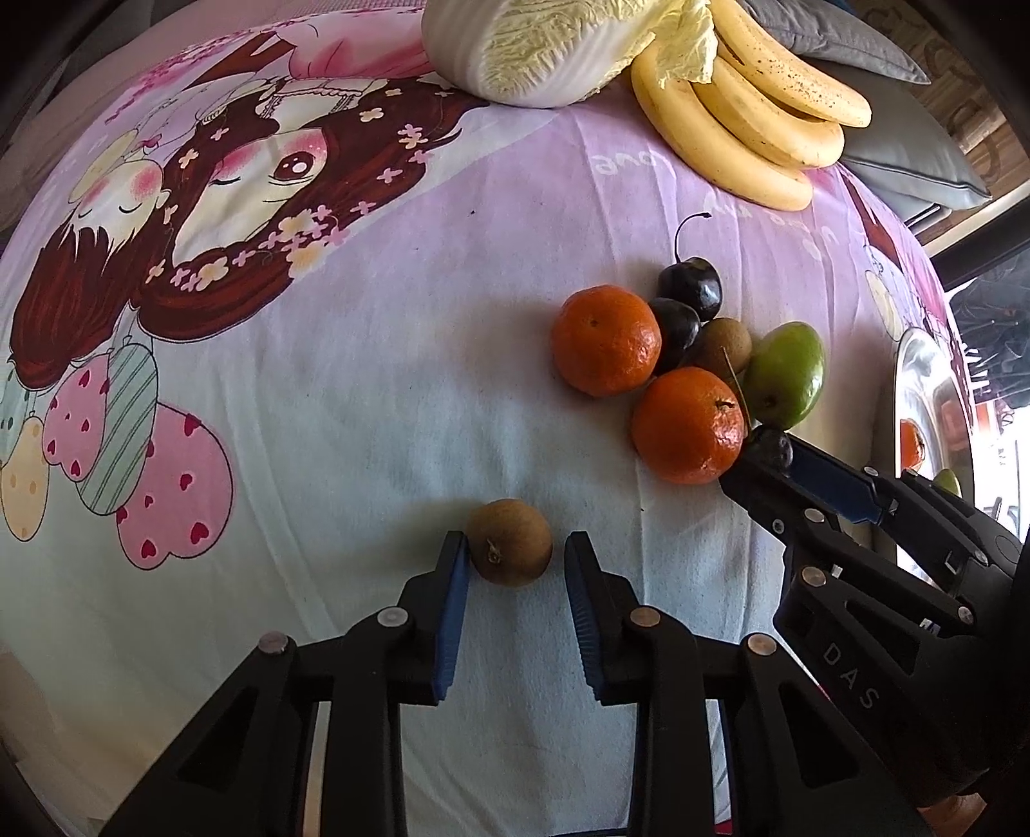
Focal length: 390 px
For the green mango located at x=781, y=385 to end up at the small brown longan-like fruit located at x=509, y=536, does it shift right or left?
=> left
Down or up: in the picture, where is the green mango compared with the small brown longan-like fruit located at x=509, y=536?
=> up
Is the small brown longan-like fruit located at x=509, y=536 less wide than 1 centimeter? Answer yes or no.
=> no
